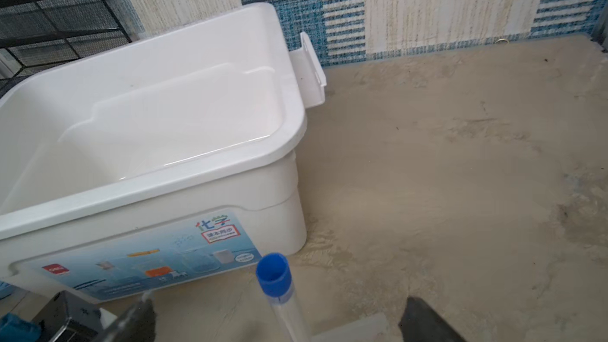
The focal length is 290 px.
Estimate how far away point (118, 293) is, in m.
0.304
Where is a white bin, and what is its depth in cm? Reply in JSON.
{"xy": [146, 219], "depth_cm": 21.5}
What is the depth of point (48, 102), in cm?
36.6
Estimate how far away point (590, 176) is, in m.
0.291
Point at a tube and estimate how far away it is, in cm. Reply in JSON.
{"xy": [273, 273], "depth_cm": 13.9}
